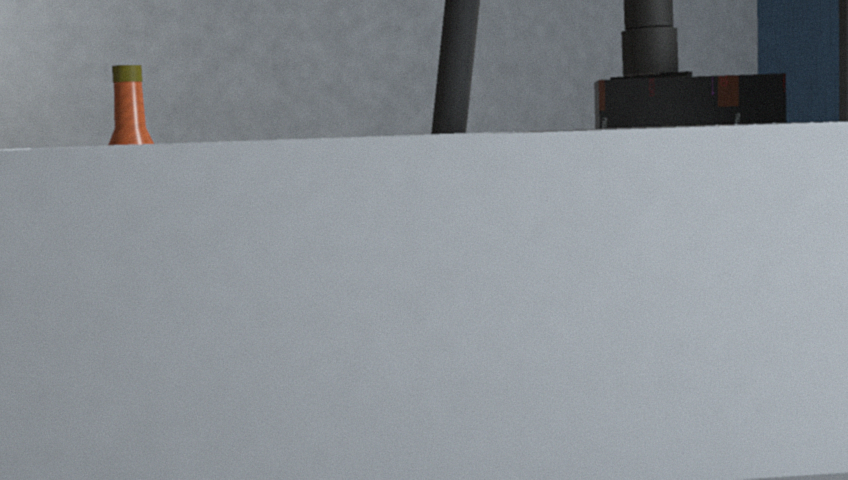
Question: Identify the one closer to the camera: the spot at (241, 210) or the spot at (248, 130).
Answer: the spot at (241, 210)

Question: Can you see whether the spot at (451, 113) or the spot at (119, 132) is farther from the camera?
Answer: the spot at (451, 113)

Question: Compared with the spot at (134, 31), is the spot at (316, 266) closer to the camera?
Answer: yes

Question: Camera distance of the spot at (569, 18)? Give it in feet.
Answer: 14.5 feet

